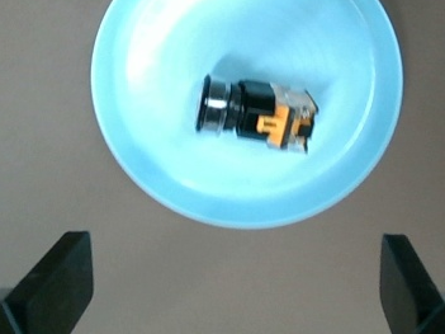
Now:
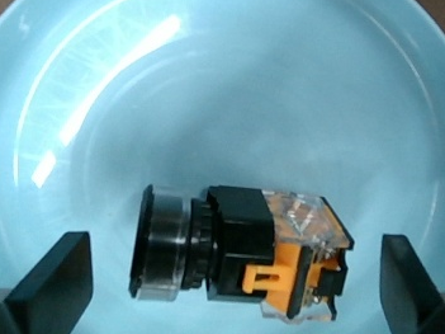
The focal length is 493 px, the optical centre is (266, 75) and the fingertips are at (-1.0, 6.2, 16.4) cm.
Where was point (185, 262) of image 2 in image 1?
[226, 115]
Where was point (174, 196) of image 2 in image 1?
[221, 81]
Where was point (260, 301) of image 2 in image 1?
[266, 138]
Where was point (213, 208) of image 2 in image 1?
[242, 89]
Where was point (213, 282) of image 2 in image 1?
[240, 126]
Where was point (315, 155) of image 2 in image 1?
[302, 65]
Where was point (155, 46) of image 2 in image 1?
out of view
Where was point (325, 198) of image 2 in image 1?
[306, 90]
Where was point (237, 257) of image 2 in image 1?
[254, 112]
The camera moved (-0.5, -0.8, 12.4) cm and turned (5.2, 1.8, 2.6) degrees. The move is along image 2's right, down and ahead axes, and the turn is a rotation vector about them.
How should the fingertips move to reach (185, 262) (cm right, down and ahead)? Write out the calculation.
Match in image 1: (226, 115)
Lens distortion: small
Without the rotation = (226, 115) rotated by (-5.2, -1.8, -2.6) degrees = (213, 163)
Shift in y = 163 − 262 = -99 px
Pixels from centre = 163 − 75 = 88 px
Depth = (focal length × move down − pixels from centre × move ahead) ÷ shift = (493 × (-0.8) − 88 × 12.4) ÷ (-99) = (-394.4 − 1091.2) ÷ (-99) = -1485.6 ÷ (-99) = 15.0 cm
Right of the camera = (x − centre x) × depth ÷ focal length = (185 − 266) × 15.0 ÷ 493 = -2.5 cm
Down from the camera = (y − centre y) × depth ÷ focal length = (262 − 75) × 15.0 ÷ 493 = 5.7 cm
Offset = (right, down, depth) − fingertips = (-2.5, 5.7, 15.0) − (-1.0, 6.2, 16.4) = (-1.5, -0.5, -1.4) cm
Between the fingers? yes
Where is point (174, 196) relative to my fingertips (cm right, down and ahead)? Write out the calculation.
Match in image 1: (221, 81)
Lens distortion: small
Without the rotation = (221, 81) rotated by (-5.2, -1.8, -2.6) degrees = (206, 128)
Shift in y = 128 − 196 = -68 px
Pixels from centre = 128 − 75 = 53 px
Depth = (focal length × move down − pixels from centre × move ahead) ÷ shift = (493 × (-0.8) − 53 × 12.4) ÷ (-68) = (-394.4 − 657.2) ÷ (-68) = -1051.6 ÷ (-68) = 15.5 cm
Right of the camera = (x − centre x) × depth ÷ focal length = (174 − 266) × 15.5 ÷ 493 = -2.9 cm
Down from the camera = (y − centre y) × depth ÷ focal length = (196 − 75) × 15.5 ÷ 493 = 3.8 cm
Offset = (right, down, depth) − fingertips = (-2.9, 3.8, 15.5) − (-1.0, 6.2, 16.4) = (-1.9, -2.4, -0.9) cm
Between the fingers? no
